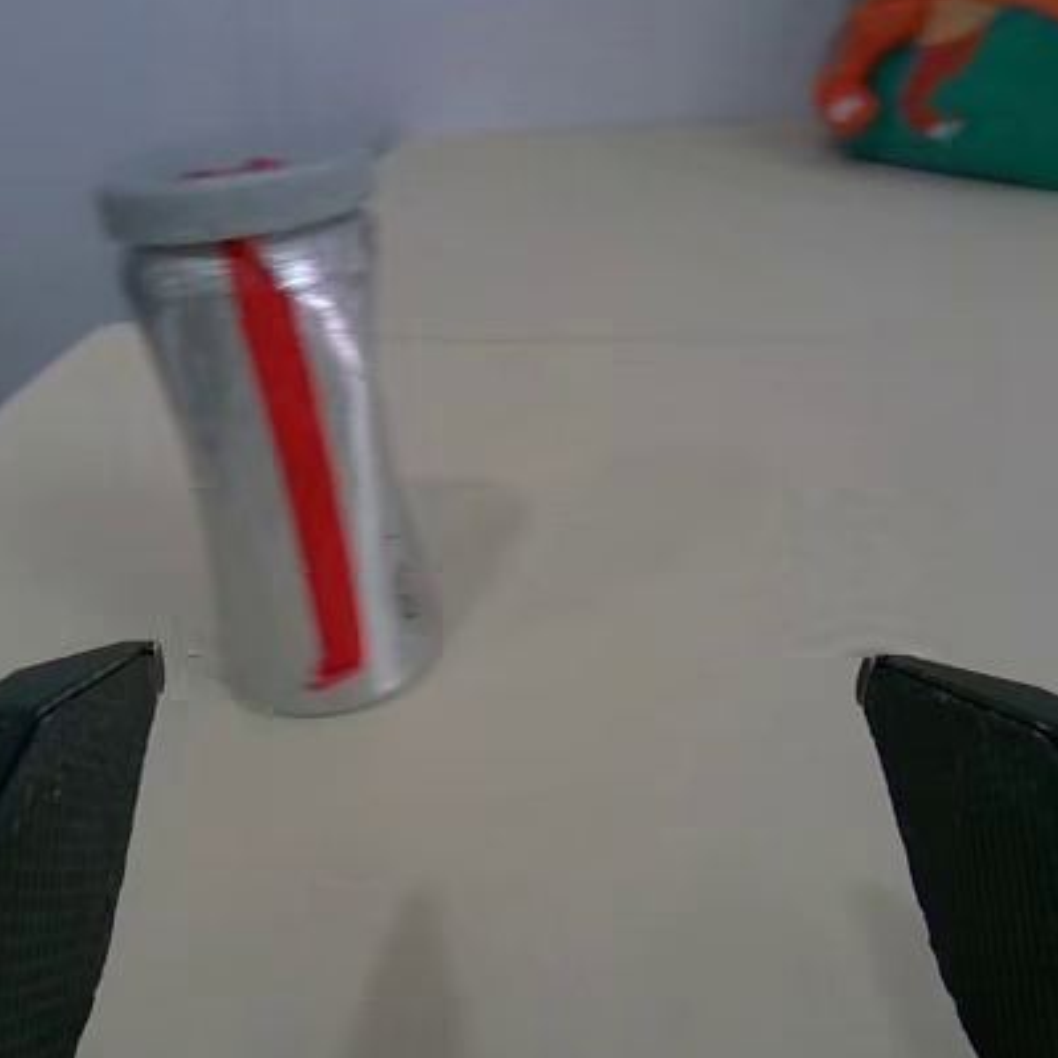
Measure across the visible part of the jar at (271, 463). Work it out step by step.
Real size ≈ 10.6 cm
Edge pixels: (240, 160), (298, 714)
Apparent size = √((298 − 240)² + (714 − 160)²) = 557 px
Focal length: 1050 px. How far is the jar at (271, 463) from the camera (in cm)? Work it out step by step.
Depth = focal length × real size / apparent size = 1050 × 10.6 / 557 = 20.0 cm
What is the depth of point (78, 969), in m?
0.077
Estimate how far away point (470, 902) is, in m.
0.170
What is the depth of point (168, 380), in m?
0.204
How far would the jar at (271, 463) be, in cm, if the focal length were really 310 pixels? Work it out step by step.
Depth = focal length × real size / apparent size = 310 × 10.6 / 557 = 5.9 cm
